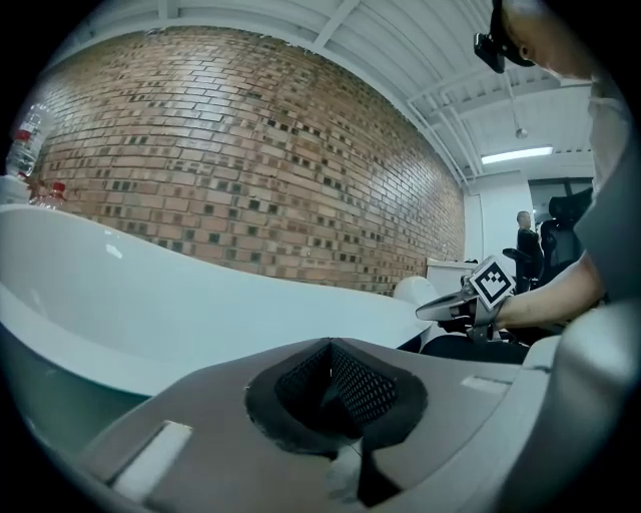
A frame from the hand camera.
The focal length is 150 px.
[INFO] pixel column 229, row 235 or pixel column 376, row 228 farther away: pixel column 376, row 228
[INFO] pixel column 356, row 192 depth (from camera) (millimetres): 920
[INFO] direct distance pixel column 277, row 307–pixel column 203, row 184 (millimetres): 645
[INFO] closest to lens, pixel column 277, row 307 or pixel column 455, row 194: pixel column 277, row 307
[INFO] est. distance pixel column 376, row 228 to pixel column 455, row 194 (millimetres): 2332
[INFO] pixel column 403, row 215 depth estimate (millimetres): 1181
